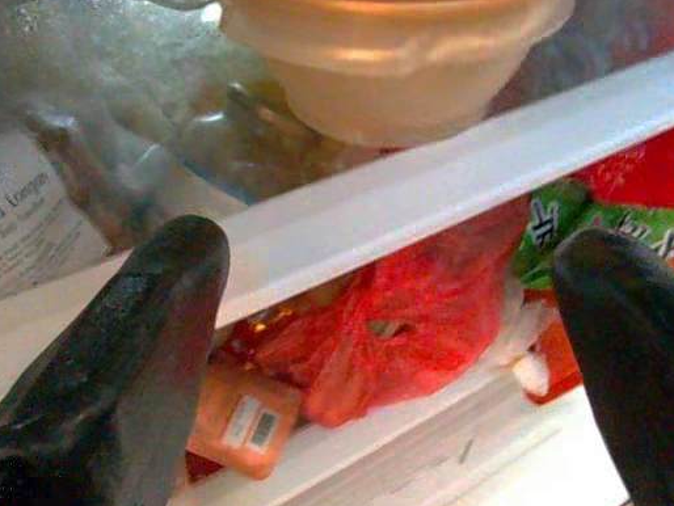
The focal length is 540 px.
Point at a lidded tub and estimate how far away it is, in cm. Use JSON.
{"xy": [399, 16], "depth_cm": 14.3}
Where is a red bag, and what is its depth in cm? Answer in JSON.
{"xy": [379, 319], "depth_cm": 31.2}
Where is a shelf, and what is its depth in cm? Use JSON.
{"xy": [498, 167], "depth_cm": 19.5}
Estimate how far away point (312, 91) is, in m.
0.173
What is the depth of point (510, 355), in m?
0.341
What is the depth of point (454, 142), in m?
0.196
